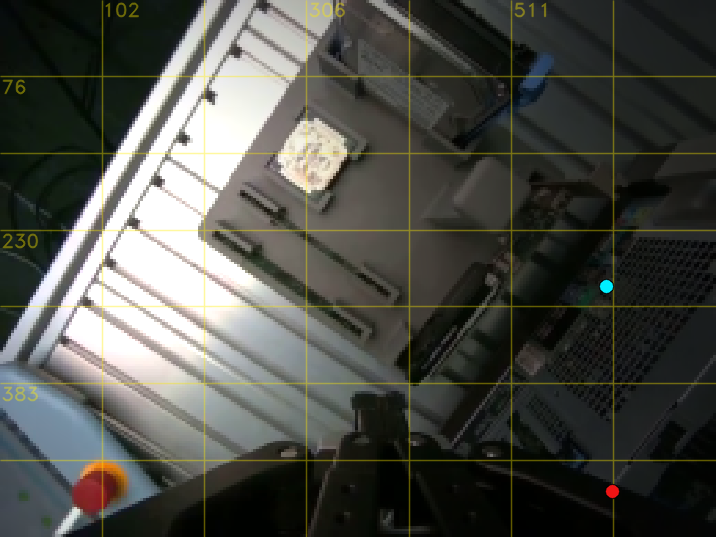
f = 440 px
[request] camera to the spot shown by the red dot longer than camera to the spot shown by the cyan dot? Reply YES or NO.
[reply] NO
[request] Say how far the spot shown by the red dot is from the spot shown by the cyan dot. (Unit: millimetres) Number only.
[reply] 244
